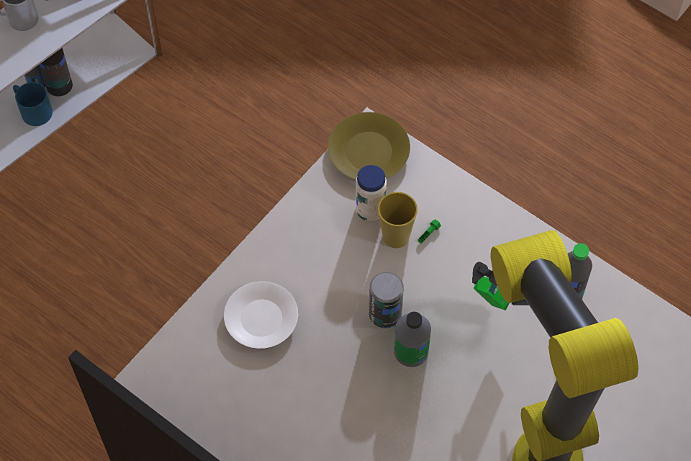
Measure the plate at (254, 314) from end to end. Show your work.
True span ≈ 14.6 cm
Edge pixels: (224, 314), (297, 314)
Apparent span = 297 - 224 = 73 px
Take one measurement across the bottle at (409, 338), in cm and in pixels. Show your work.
True span ≈ 6.4 cm
Edge pixels: (395, 338), (429, 340)
Apparent span = √((429 - 395)² + (340 - 338)²) = 34 px
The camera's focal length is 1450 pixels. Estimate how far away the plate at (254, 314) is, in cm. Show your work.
Depth = focal length × true span / apparent span = 1450 × 14.6 / 73 = 290.0 cm
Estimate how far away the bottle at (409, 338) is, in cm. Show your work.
Depth = focal length × true span / apparent span = 1450 × 6.4 / 34 = 272.9 cm
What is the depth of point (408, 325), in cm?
272.6
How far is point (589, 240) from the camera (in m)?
3.987
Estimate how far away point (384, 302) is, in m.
2.774
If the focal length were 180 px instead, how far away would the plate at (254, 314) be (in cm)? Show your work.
Depth = focal length × true span / apparent span = 180 × 14.6 / 73 = 36.0 cm
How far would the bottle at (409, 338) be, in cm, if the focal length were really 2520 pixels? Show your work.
Depth = focal length × true span / apparent span = 2520 × 6.4 / 34 = 474.4 cm
